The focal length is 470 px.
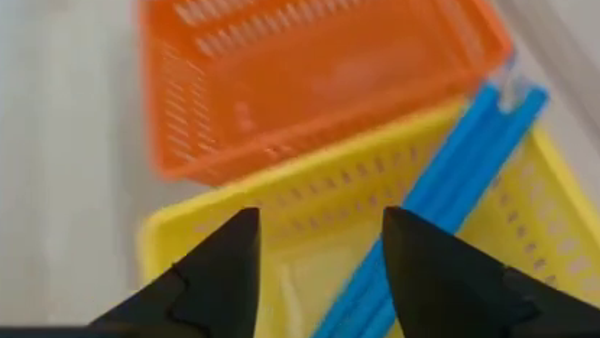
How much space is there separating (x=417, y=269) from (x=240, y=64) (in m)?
0.216

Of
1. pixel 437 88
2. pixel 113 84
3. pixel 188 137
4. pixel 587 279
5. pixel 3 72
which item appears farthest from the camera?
pixel 3 72

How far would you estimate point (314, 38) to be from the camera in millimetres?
272

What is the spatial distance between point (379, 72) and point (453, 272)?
0.193 meters

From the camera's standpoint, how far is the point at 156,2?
240mm

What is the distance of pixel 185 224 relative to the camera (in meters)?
0.189

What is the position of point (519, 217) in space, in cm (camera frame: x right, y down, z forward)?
(9.0, 2.0, 19.5)

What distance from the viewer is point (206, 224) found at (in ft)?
0.632

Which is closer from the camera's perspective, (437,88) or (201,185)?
(437,88)

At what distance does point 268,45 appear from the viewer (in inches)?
10.96

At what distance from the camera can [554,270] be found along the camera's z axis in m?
0.182

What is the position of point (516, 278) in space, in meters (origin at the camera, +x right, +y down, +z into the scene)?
(0.033, 0.017, 0.073)

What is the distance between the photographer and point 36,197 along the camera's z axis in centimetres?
27.9

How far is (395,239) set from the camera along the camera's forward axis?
9.7 cm

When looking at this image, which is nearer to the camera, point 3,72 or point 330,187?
point 330,187

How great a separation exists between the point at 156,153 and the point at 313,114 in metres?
0.091

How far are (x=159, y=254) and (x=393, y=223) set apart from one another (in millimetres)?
113

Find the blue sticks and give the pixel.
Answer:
(431,211)
